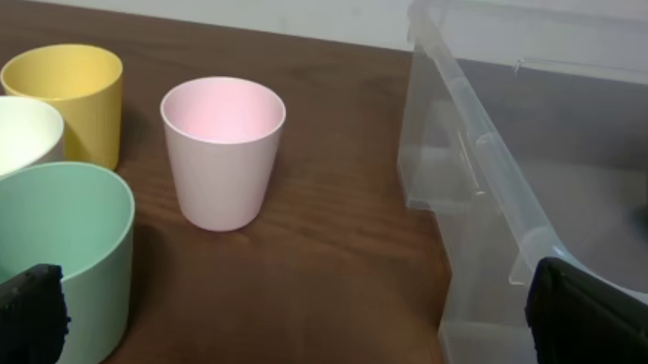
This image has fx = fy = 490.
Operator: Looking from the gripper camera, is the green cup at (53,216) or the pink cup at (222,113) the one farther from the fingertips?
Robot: pink cup
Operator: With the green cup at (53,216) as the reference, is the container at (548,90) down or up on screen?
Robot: up
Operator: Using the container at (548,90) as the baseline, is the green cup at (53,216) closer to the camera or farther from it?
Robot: closer
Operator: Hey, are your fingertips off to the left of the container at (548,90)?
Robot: yes
